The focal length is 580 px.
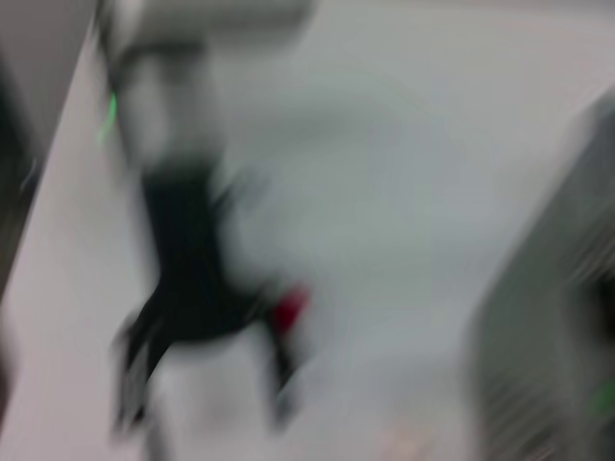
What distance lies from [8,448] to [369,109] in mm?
433

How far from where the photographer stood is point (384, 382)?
1.459 feet

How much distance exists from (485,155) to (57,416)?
442 mm

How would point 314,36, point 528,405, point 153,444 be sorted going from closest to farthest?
point 528,405 < point 153,444 < point 314,36

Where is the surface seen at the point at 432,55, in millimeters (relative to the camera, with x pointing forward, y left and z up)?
(659, -134, 201)

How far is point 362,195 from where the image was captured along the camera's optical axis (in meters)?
0.542

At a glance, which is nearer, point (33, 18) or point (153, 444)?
point (153, 444)

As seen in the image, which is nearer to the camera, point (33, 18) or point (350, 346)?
point (350, 346)

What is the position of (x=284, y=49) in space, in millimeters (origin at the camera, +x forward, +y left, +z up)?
(642, 31, 203)

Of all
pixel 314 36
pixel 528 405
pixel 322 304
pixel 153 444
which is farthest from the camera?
pixel 314 36

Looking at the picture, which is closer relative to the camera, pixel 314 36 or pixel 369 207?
pixel 369 207

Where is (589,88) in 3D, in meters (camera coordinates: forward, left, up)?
(0.652, -0.306, 0.161)

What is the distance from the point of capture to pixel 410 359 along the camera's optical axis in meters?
0.457

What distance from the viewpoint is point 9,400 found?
0.416 metres

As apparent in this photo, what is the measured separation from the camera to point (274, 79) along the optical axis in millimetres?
616

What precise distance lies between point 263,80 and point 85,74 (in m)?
0.181

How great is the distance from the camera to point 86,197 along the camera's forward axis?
516mm

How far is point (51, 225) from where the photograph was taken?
0.499 meters

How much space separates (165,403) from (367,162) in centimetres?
28.6

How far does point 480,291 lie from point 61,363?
337 mm

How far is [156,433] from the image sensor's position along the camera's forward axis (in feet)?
1.349

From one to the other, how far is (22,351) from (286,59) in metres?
0.389

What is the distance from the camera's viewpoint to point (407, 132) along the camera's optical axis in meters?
0.591
